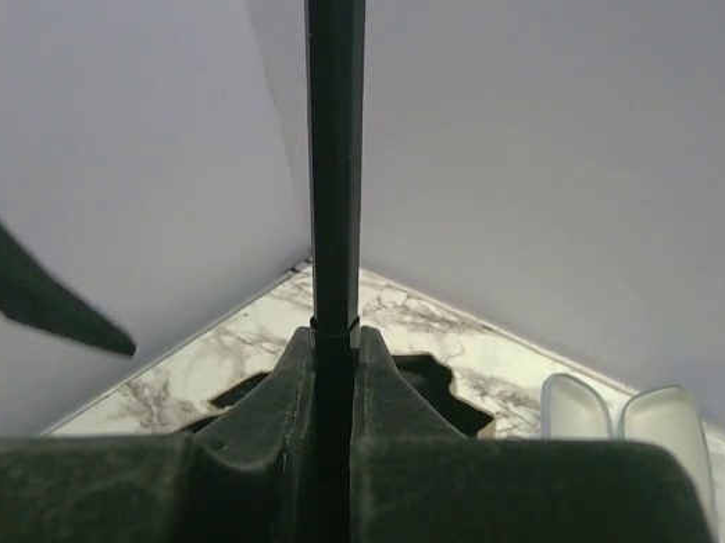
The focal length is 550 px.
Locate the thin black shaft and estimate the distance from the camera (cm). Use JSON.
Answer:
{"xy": [336, 142], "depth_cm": 8.6}

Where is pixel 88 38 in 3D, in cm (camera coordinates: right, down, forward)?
(-30.8, -26.2, 60.7)

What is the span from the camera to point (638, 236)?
50.2 centimetres

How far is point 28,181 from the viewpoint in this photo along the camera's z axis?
61.1 centimetres

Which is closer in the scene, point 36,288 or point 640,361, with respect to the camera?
point 36,288

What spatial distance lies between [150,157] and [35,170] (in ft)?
0.446

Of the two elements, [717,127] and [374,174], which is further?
[374,174]

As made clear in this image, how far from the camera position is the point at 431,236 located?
71.3 cm

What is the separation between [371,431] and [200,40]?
0.728 meters

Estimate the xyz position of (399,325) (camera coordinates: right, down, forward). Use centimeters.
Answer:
(4.9, 7.2, 73.2)

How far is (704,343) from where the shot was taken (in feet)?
1.661

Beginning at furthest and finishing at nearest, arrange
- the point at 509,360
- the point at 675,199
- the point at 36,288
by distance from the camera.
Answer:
the point at 509,360, the point at 675,199, the point at 36,288

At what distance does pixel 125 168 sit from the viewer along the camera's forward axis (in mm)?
684

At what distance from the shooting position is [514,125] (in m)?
0.537

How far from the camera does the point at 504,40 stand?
1.632ft

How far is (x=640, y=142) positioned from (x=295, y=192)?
0.557m

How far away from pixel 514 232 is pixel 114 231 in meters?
0.497

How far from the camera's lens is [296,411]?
0.090 metres
